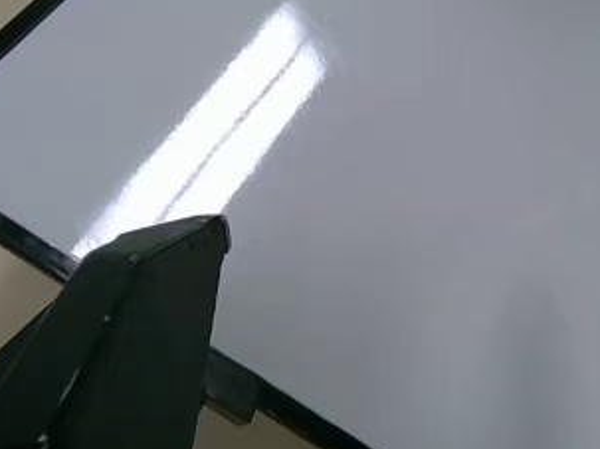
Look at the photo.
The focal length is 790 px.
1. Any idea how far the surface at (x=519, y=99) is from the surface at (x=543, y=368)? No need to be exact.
roughly 0.08 m
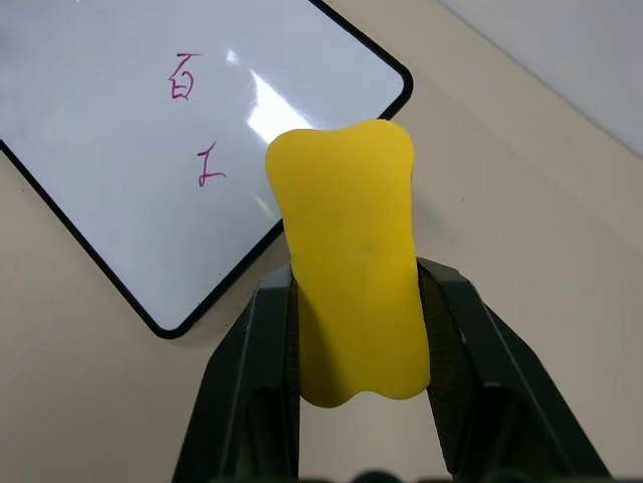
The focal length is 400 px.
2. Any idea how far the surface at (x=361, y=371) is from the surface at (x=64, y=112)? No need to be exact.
roughly 0.25 m
